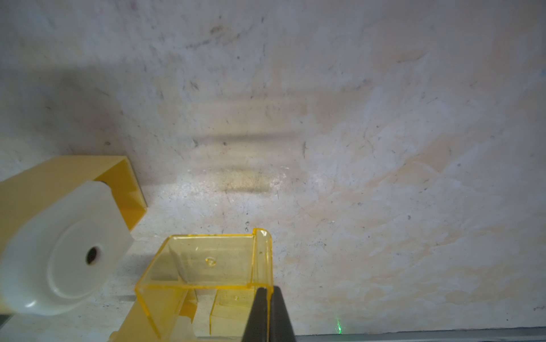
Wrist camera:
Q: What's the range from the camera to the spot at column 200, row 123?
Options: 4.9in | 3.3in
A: 4.9in
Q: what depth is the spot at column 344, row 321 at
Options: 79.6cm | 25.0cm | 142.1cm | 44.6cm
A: 25.0cm
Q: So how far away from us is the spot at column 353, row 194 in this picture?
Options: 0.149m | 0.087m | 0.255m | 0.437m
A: 0.149m
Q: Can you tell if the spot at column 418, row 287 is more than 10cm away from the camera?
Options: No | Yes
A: Yes
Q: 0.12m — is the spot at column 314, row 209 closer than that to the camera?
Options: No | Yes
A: No
